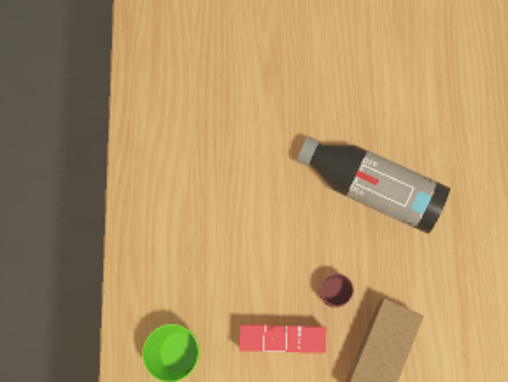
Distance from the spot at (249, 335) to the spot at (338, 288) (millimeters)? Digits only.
109
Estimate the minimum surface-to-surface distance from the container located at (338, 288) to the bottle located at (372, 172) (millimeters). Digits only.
76
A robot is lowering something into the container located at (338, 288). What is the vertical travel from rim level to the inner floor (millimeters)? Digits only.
33
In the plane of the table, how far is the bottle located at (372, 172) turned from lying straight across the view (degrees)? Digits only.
26
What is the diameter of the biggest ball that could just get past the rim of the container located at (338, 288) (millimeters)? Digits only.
30
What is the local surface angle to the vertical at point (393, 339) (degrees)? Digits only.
90
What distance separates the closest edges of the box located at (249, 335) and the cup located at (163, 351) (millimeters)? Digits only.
37
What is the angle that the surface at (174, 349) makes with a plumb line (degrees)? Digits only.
89
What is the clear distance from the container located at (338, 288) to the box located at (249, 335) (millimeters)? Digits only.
21
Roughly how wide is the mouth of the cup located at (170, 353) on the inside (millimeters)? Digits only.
51
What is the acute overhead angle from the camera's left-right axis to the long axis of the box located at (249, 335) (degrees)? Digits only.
2
